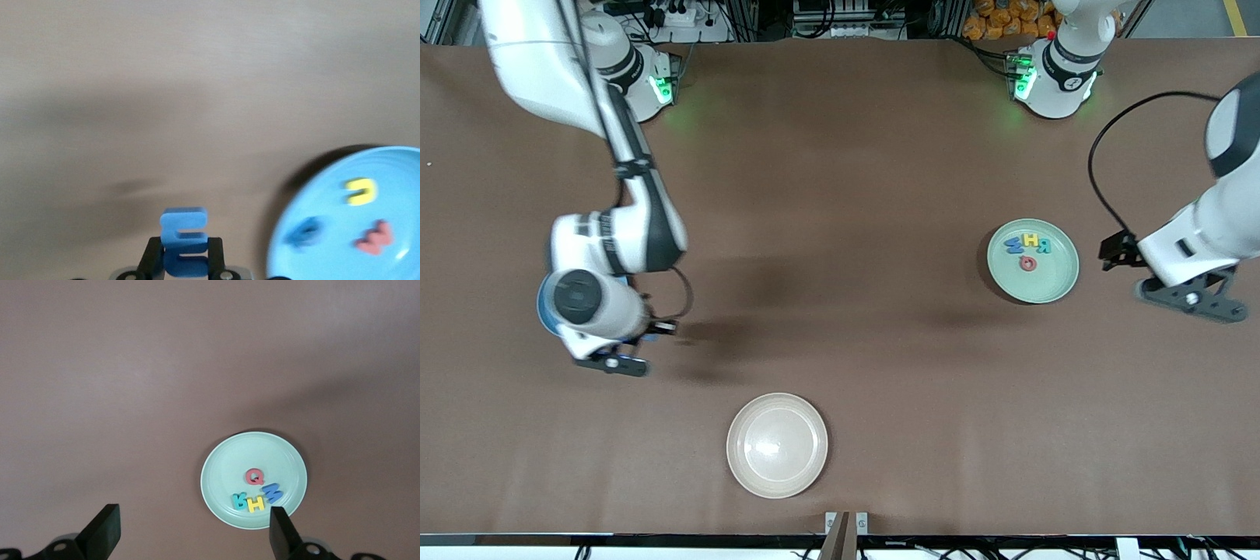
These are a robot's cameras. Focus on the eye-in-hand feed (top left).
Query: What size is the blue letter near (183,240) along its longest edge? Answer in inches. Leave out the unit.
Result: 1.4
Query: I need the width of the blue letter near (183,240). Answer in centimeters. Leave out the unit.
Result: 2.4
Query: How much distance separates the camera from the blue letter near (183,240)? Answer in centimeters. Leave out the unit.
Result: 14.6
